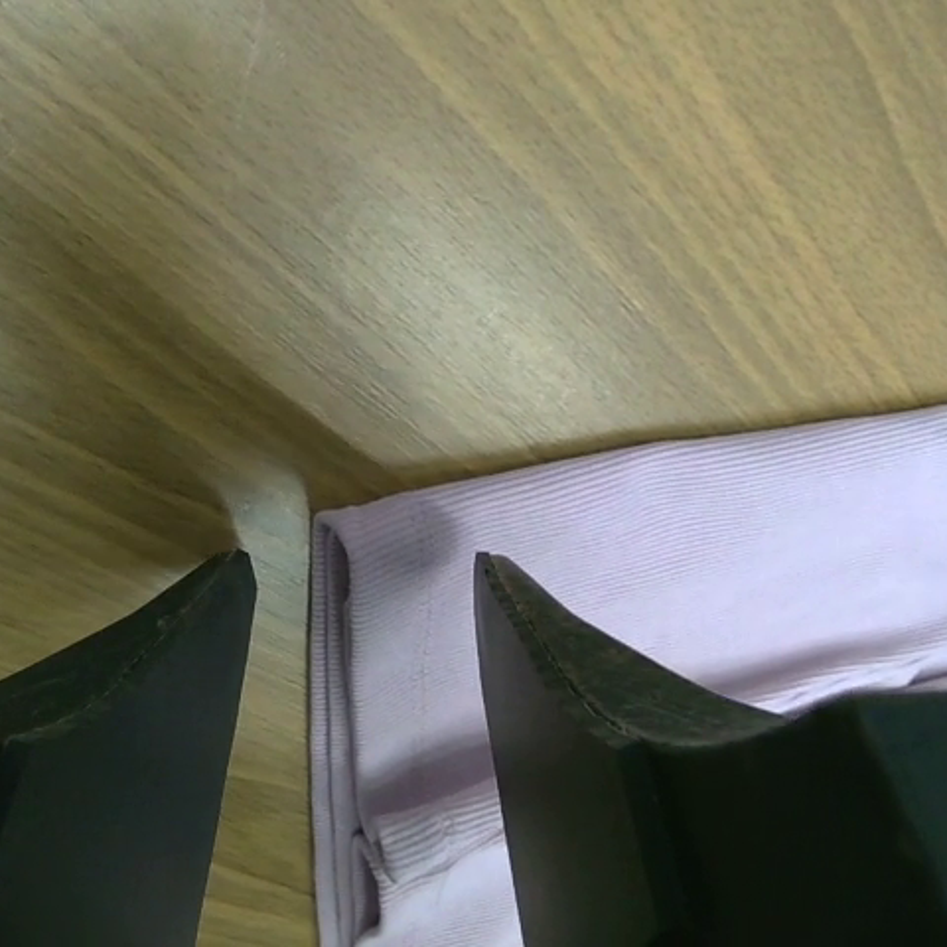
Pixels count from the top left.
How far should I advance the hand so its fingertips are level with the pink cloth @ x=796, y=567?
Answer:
1.5 inches
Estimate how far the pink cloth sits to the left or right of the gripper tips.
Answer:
4.8 inches right
